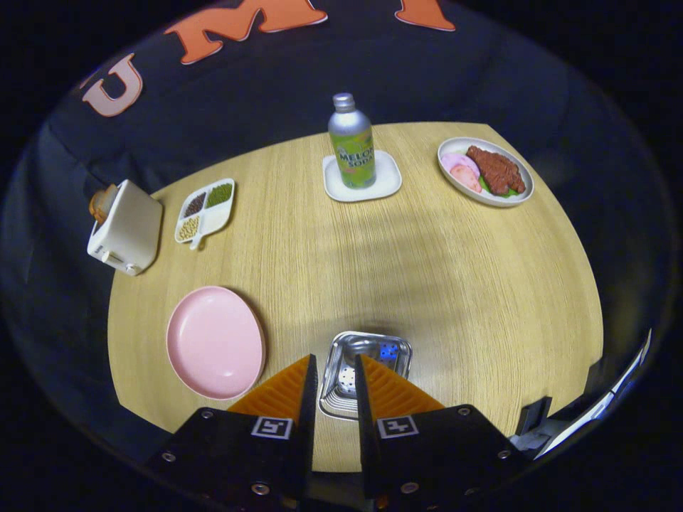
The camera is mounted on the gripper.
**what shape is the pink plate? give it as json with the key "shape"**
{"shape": "round"}

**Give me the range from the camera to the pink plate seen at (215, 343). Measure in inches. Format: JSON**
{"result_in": 12.0}

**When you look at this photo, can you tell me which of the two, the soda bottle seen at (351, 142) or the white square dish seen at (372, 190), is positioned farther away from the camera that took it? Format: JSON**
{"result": "white square dish"}

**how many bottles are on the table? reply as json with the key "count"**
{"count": 1}

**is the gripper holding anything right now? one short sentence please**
no, the gripper isn't holding anything.

